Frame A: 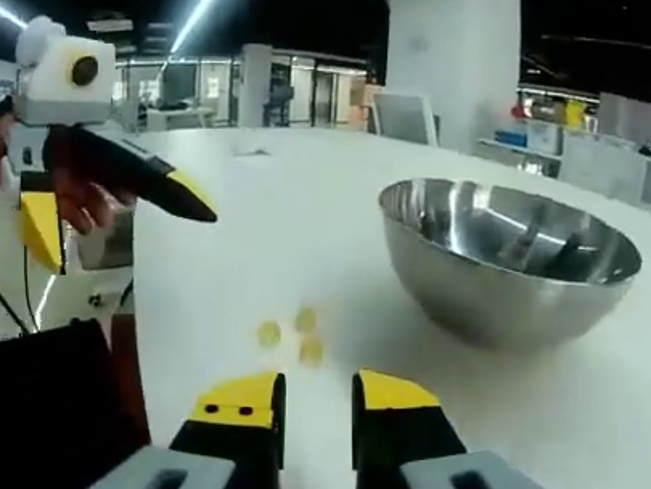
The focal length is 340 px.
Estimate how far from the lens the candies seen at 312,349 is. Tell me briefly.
The camera is 21.0 centimetres from the candies seen at 312,349.
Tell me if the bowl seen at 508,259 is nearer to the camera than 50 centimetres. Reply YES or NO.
YES
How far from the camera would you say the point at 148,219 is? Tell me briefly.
That's 39.1 centimetres.
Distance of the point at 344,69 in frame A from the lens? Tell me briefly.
The camera is 585.1 centimetres from the point at 344,69 in frame A.
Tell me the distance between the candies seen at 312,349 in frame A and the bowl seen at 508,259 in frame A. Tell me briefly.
16.7 centimetres or so.
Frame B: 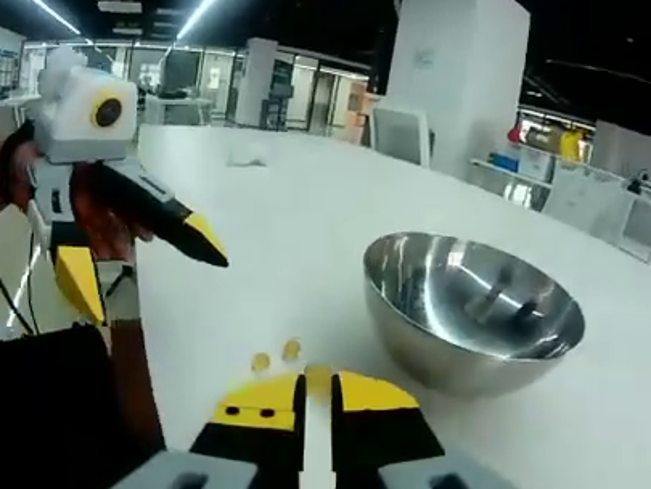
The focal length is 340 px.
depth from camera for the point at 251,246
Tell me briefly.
Estimated at 44.6 centimetres.
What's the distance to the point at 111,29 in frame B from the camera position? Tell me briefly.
Around 480.5 centimetres.
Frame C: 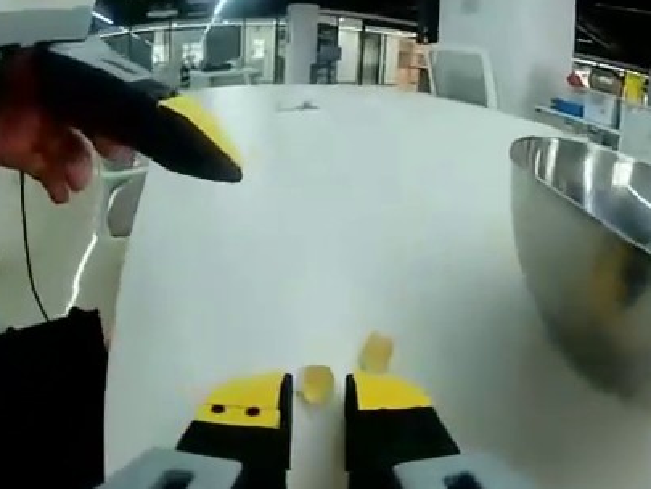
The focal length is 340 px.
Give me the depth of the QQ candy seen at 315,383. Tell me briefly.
I'd estimate 12.6 centimetres.
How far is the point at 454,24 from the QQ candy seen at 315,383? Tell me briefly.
Around 355.1 centimetres.
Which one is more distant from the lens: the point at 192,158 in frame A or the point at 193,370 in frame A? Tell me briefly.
The point at 192,158 in frame A is more distant.
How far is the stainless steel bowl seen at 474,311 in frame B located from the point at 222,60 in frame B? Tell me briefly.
697.3 centimetres or so.
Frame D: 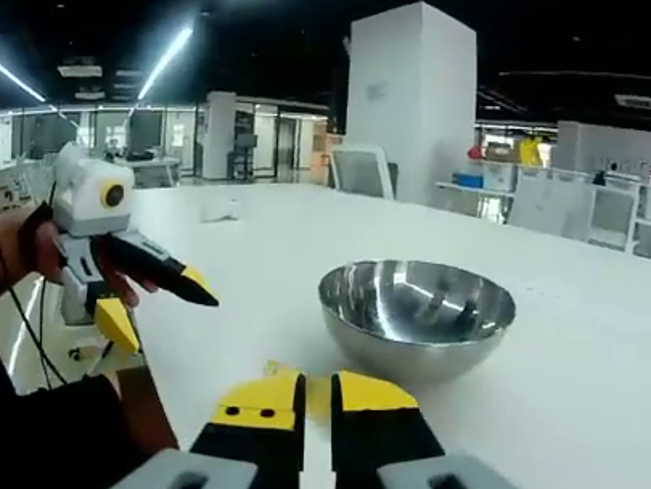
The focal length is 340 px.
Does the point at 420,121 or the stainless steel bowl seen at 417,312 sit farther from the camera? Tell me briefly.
It would be the point at 420,121.
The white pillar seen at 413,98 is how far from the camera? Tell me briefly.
Around 290.2 centimetres.
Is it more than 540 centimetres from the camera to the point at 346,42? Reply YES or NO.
NO
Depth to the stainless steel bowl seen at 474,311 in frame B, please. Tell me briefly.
29.2 centimetres or so.
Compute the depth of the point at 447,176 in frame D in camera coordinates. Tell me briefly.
Roughly 325.7 centimetres from the viewpoint.
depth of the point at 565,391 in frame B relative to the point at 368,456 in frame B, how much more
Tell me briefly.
Estimated 18.4 centimetres.
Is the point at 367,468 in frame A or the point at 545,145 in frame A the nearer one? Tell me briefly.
That's the point at 367,468 in frame A.
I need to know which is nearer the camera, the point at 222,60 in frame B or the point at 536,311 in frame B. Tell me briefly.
The point at 536,311 in frame B is closer to the camera.
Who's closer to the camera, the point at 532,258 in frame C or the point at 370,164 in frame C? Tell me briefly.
The point at 532,258 in frame C is nearer the lens.
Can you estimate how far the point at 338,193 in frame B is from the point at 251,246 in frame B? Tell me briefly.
That's roughly 37.8 centimetres.
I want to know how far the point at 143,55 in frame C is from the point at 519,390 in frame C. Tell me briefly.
Just about 719.2 centimetres.
